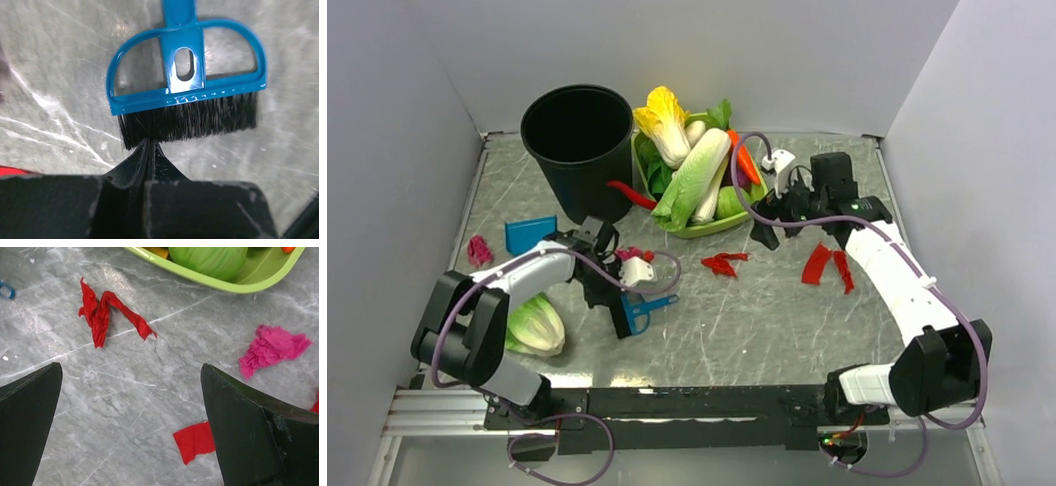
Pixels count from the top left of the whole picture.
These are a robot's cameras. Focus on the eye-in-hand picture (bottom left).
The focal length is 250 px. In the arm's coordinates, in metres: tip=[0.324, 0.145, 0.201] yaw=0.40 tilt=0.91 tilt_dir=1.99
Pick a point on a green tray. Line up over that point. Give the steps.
Green tray: pixel (184, 272)
Where the gripper would land: (140, 357)
Gap right in the picture ≈ 0.050 m
Gap up in the picture ≈ 0.093 m
Picture right, in the arm's axes = (cos(yaw), sin(yaw)) = (cos(0.40), sin(0.40)) = (0.921, 0.389)
Picture up, in the arm's axes = (-sin(yaw), cos(yaw)) = (-0.389, 0.921)
Move = gap right × picture right + gap up × picture up = 0.050 × (0.921, 0.389) + 0.093 × (-0.389, 0.921) = (0.010, 0.105) m
New position = tip + move = (0.324, 0.145) + (0.010, 0.105) = (0.334, 0.250) m
Distance to move = √(0.010² + 0.105²) = 0.105 m
Already lined up (within 0.02 m)? 0.105 ≥ 0.02, so no
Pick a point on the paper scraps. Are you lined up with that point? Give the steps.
Paper scraps: pixel (106, 313)
Where the gripper would land: (140, 357)
Gap right in the picture ≈ -0.043 m
Gap up in the picture ≈ 0.058 m
Picture right, in the arm's axes = (cos(yaw), sin(yaw)) = (cos(0.40), sin(0.40)) = (0.921, 0.389)
Picture up, in the arm's axes = (-sin(yaw), cos(yaw)) = (-0.389, 0.921)
Move = gap right × picture right + gap up × picture up = -0.043 × (0.921, 0.389) + 0.058 × (-0.389, 0.921) = (-0.062, 0.037) m
New position = tip + move = (0.324, 0.145) + (-0.062, 0.037) = (0.262, 0.182) m
Distance to move = √((-0.062)² + 0.037²) = 0.072 m
Lined up (within 0.02 m)? 0.072 ≥ 0.02, so no
